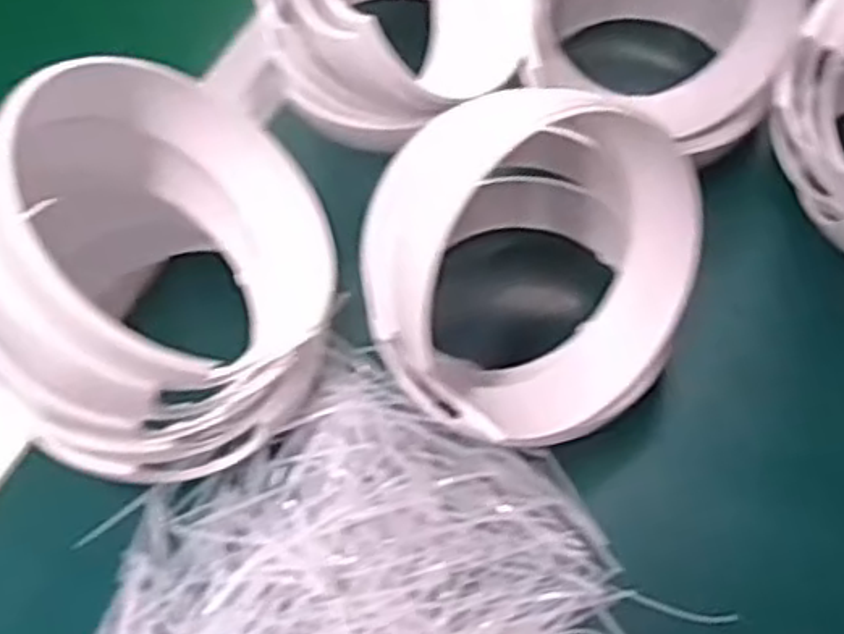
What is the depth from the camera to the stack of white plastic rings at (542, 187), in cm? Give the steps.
Opposite edges: (531, 86), (531, 450)
Real size across the line of sight ≈ 13.7 cm
Size in the image = 450 − 86 = 364 px
Focal length ≈ 980 px
Distance from the camera = focal length × real size / size in the image = 980 × 13.7 / 364 = 36.9 cm
